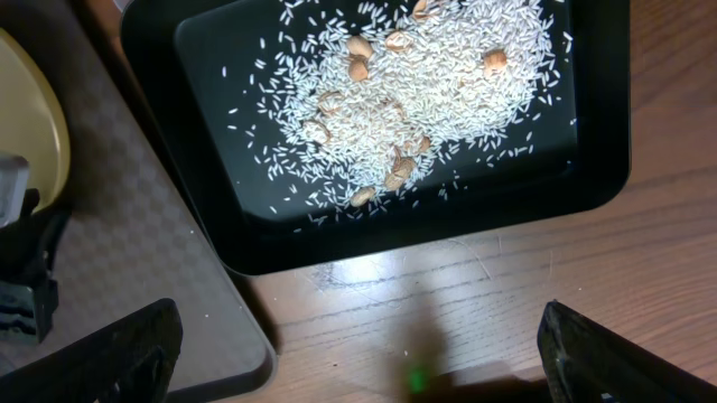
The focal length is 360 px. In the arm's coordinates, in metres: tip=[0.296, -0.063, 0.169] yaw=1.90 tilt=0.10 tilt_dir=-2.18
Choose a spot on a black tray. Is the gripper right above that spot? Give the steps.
Black tray: at (187, 37)
Spot straight below the gripper: (371, 164)
Gap right in the image ≈ -0.125 m
Gap up in the image ≈ 0.084 m
Image right, in the arm's axes = (cos(yaw), sin(yaw)) = (cos(1.90), sin(1.90)) = (-0.323, 0.946)
Image up, in the arm's axes = (-sin(yaw), cos(yaw)) = (-0.946, -0.323)
Move = gap right · image right + gap up · image up = -0.125 · (-0.323, 0.946) + 0.084 · (-0.946, -0.323) = (-0.039, -0.145) m
New position = tip + move = (0.296, -0.063) + (-0.039, -0.145) = (0.257, -0.208) m
Length of the move = √((-0.039)² + (-0.145)²) = 0.150 m
Lined up (within 0.02 m)? 0.150 ≥ 0.02, so no
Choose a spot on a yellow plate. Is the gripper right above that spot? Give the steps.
Yellow plate: at (34, 127)
Spot straight below the gripper: (371, 164)
Gap right in the image ≈ -0.251 m
Gap up in the image ≈ 0.023 m
Image right, in the arm's axes = (cos(yaw), sin(yaw)) = (cos(1.90), sin(1.90)) = (-0.323, 0.946)
Image up, in the arm's axes = (-sin(yaw), cos(yaw)) = (-0.946, -0.323)
Move = gap right · image right + gap up · image up = -0.251 · (-0.323, 0.946) + 0.023 · (-0.946, -0.323) = (0.059, -0.245) m
New position = tip + move = (0.296, -0.063) + (0.059, -0.245) = (0.355, -0.308) m
Length of the move = √(0.059² + (-0.245)²) = 0.252 m
Lined up (within 0.02 m)? 0.252 ≥ 0.02, so no
